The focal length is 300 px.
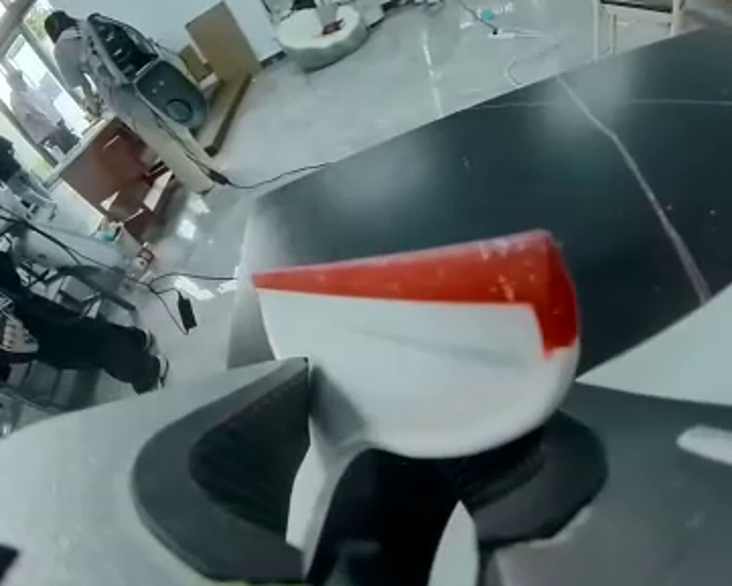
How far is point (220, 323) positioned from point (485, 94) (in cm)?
180.5

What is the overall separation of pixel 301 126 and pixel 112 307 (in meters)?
1.79

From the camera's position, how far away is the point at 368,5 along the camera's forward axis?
2.39m

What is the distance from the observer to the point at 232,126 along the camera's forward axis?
2451 mm

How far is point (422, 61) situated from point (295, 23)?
170.0 centimetres

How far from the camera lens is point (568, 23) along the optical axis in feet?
4.59

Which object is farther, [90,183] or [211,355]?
[90,183]

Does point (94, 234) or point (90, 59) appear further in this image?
point (94, 234)

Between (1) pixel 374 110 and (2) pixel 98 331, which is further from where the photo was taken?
(1) pixel 374 110

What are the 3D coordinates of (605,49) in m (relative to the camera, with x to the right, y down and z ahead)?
(1.442, -1.307, 1.144)

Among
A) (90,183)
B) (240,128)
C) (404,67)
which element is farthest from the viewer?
(240,128)

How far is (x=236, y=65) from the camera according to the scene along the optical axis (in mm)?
3063

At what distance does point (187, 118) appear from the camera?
4.748 feet

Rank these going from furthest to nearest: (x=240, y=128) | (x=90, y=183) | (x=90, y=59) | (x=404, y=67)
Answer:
(x=240, y=128) > (x=404, y=67) > (x=90, y=183) > (x=90, y=59)

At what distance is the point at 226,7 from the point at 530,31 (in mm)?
3416

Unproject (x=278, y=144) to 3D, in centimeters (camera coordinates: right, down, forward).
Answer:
(-61.9, -101.6, 191.7)

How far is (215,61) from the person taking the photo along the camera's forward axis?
9.677ft

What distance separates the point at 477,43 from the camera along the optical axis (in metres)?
1.65

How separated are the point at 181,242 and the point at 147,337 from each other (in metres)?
0.66

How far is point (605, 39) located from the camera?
3.861 feet

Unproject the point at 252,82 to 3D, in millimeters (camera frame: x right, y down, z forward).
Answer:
(-1433, -2542, 3038)

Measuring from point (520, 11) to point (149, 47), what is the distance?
279.5 cm

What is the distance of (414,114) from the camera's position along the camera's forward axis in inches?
60.36
